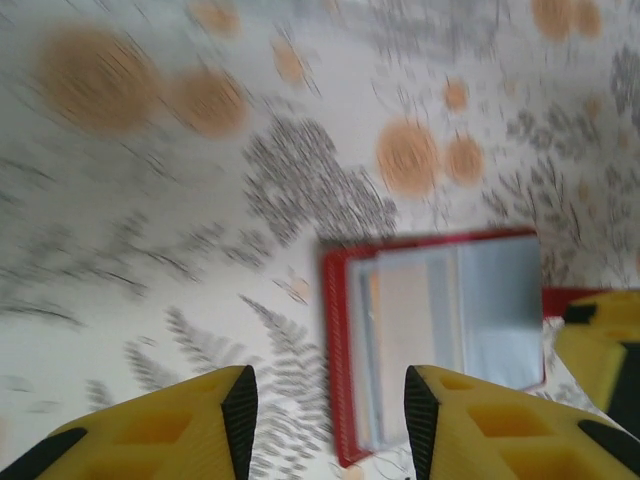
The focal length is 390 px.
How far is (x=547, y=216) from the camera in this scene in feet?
0.867

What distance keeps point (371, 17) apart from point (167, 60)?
0.108 meters

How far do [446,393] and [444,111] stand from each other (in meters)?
0.188

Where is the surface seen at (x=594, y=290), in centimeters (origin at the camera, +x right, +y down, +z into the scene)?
(18.0, 3.3, 25.6)

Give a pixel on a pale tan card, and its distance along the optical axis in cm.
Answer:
(405, 331), 19.6 cm

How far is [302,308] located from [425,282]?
6.7cm

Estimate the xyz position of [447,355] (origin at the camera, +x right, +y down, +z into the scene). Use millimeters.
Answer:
(67, 62, 210)

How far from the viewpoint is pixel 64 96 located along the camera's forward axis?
0.141 metres

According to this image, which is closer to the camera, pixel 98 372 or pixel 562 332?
pixel 98 372

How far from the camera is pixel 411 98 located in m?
0.212

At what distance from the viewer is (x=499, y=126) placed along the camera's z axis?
244 mm

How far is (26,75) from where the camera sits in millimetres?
136

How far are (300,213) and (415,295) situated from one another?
0.238ft

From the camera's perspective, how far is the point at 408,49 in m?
0.212

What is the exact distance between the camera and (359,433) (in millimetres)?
186

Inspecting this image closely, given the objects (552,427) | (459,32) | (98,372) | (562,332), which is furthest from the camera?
(459,32)

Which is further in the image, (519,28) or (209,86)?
(519,28)

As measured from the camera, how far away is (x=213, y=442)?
64 mm
